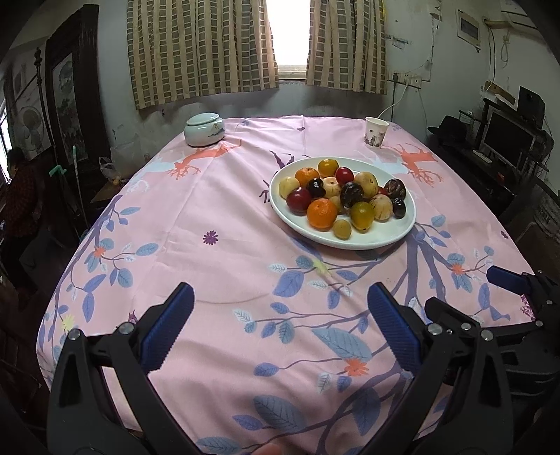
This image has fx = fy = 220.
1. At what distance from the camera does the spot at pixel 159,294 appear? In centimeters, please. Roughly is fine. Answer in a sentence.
By my estimate, the spot at pixel 159,294 is 24 centimetres from the camera.
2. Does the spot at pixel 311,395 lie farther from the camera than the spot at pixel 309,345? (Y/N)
N
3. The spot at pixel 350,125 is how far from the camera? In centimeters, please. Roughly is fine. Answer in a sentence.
In this image, the depth of the spot at pixel 350,125 is roughly 70 centimetres.
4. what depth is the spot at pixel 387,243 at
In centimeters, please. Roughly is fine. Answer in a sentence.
The spot at pixel 387,243 appears at a camera distance of 26 centimetres.
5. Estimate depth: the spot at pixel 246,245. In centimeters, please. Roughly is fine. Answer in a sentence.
The spot at pixel 246,245 appears at a camera distance of 31 centimetres.
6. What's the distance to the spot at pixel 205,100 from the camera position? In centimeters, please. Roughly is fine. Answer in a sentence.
The camera sees the spot at pixel 205,100 at a depth of 112 centimetres.
